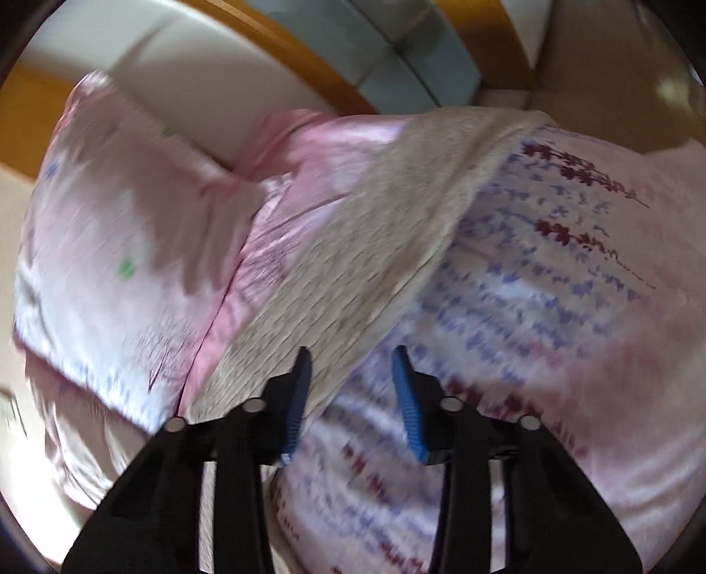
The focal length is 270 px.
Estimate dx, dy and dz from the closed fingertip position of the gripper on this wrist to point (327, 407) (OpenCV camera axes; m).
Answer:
(-0.015, 0.032, 0.014)

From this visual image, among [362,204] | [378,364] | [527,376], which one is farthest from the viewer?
[362,204]

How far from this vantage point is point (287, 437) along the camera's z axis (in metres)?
0.070

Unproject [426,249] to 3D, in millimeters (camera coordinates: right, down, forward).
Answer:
(37, -19, 132)

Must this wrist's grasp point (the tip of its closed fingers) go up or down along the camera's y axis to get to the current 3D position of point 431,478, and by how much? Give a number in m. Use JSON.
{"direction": "down", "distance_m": 0.045}

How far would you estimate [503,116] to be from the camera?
0.387 feet

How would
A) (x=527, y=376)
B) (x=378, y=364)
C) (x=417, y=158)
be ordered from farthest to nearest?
(x=417, y=158), (x=378, y=364), (x=527, y=376)

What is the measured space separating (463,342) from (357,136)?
0.196 m

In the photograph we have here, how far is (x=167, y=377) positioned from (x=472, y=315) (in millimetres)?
351

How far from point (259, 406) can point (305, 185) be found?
0.221m

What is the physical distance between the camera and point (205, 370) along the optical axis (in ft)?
0.901

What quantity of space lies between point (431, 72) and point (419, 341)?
115.8 centimetres

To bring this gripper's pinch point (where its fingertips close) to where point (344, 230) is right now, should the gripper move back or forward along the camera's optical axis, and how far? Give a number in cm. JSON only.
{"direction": "forward", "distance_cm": 5.2}

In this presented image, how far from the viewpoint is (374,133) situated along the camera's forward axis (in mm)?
197

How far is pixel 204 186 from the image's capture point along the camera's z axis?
265 mm

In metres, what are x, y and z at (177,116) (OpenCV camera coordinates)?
(-0.251, -0.246, 0.268)

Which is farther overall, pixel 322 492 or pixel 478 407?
pixel 322 492

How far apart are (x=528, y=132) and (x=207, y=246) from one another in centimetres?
30.2

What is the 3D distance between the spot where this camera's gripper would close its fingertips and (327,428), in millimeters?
48

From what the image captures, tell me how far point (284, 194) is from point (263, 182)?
0.054 m

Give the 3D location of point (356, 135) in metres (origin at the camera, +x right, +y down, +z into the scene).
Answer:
(0.004, -0.137, 0.216)

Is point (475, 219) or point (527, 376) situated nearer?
point (527, 376)

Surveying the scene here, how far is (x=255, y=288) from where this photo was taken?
247mm

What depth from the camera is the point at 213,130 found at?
0.316 meters

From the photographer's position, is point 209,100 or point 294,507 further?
point 209,100

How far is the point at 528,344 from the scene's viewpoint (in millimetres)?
85

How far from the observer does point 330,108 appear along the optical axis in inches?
15.91
